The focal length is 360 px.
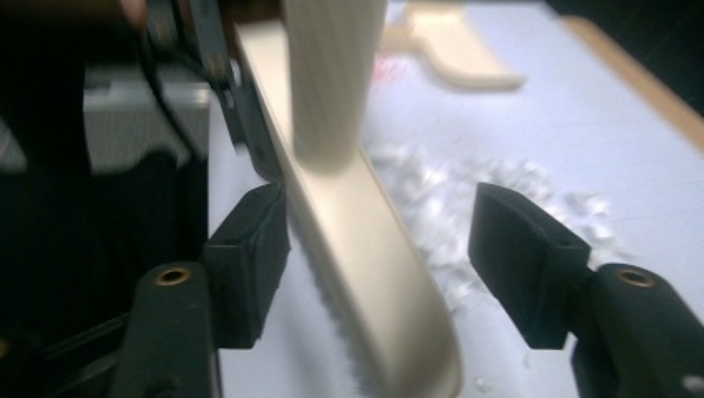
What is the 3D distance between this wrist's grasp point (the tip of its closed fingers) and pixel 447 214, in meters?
0.187

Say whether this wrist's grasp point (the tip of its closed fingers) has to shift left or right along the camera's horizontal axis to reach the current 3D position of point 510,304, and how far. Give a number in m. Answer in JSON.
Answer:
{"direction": "right", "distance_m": 0.029}

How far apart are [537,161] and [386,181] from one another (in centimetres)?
15.7

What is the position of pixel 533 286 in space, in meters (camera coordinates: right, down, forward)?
(0.039, 0.019, 0.077)

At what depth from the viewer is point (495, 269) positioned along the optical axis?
9.2 centimetres

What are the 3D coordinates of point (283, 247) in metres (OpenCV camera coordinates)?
(-0.018, 0.013, 0.095)

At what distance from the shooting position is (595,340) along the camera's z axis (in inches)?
2.62

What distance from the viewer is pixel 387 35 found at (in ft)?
1.405

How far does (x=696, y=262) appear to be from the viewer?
29.5 centimetres

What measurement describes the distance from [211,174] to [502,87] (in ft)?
1.073

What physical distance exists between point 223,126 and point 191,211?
80 mm

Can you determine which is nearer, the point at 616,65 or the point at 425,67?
the point at 425,67

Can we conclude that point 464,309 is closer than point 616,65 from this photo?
Yes

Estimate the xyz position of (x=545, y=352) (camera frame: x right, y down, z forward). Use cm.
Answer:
(12.6, 10.0, 23.2)

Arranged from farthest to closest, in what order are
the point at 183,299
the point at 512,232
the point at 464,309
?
1. the point at 464,309
2. the point at 512,232
3. the point at 183,299

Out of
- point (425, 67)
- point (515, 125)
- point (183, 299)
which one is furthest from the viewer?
point (425, 67)

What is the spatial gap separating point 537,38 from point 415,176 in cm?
36.0

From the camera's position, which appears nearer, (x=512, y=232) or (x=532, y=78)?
(x=512, y=232)

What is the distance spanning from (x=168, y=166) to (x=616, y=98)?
523 mm

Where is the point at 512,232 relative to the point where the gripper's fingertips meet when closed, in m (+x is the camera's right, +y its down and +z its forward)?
(0.029, 0.002, -0.027)

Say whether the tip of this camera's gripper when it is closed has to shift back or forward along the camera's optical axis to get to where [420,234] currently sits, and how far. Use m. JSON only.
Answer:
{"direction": "forward", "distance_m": 0.160}

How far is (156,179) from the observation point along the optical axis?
0.340 m

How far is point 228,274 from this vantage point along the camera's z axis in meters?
0.071

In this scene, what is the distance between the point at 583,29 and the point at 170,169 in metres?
0.656

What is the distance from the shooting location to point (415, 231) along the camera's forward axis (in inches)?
10.82

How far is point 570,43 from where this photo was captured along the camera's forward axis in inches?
20.19

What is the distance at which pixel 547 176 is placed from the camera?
33.6cm
